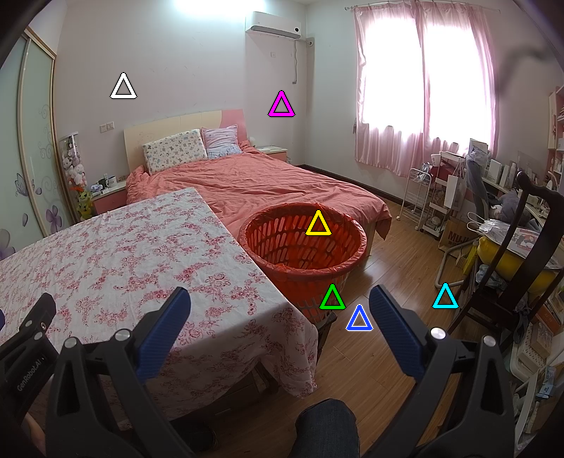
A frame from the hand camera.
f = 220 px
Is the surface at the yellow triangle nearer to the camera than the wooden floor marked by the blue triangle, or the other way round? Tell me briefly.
The surface at the yellow triangle is closer.

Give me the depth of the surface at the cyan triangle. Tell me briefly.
Its depth is about 1100 millimetres.

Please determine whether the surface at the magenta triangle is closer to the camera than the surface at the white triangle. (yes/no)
No.

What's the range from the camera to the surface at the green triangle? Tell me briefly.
Maybe 426 millimetres.

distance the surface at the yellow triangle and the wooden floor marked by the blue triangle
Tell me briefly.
About 767 millimetres apart.

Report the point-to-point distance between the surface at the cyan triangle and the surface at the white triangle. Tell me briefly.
Straight line: 3476 millimetres.

